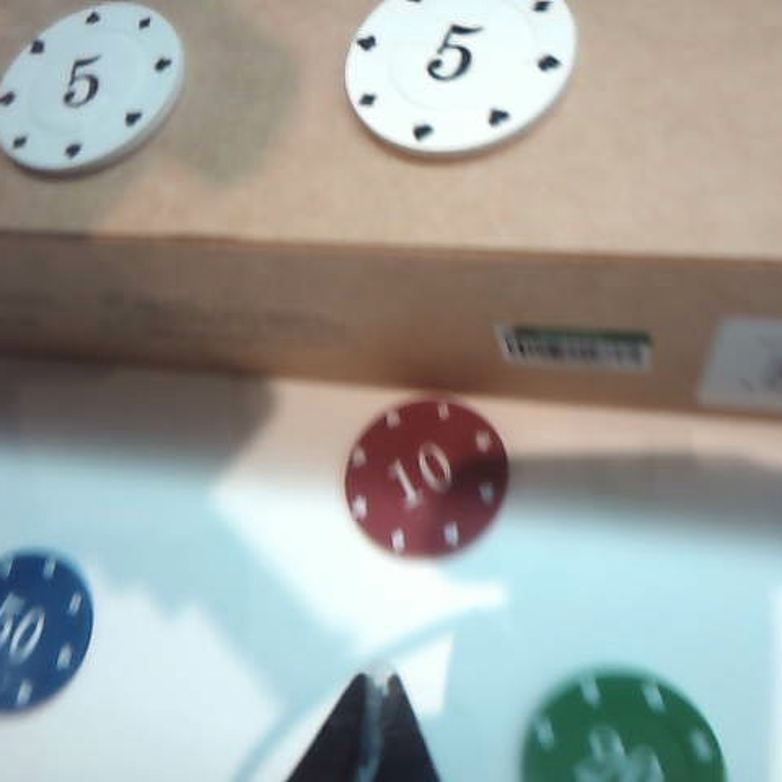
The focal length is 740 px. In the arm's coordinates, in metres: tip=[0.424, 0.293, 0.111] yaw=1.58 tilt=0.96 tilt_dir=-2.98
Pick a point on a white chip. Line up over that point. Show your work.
White chip: at (448, 77)
Spot straight below the gripper: (471, 685)
Gap right in the picture ≈ 0.010 m, after correcting for the viewing angle (in raw pixels, the point is left of the landing spot)
Gap up in the picture ≈ 0.091 m
Picture right, in the arm's axes = (cos(yaw), sin(yaw)) = (cos(1.58), sin(1.58)) = (-0.009, 1.000)
Picture up, in the arm's axes = (-sin(yaw), cos(yaw)) = (-1.000, -0.009)
Move = gap right × picture right + gap up × picture up = 0.010 × (-0.009, 1.000) + 0.091 × (-1.000, -0.009) = (-0.091, 0.009) m
Target = tip + move = (0.424, 0.293) + (-0.091, 0.009) = (0.333, 0.302) m
Length of the move = √((-0.091)² + 0.009²) = 0.091 m
Lined up to begin with (within 0.02 m)? 0.091 ≥ 0.02, so no
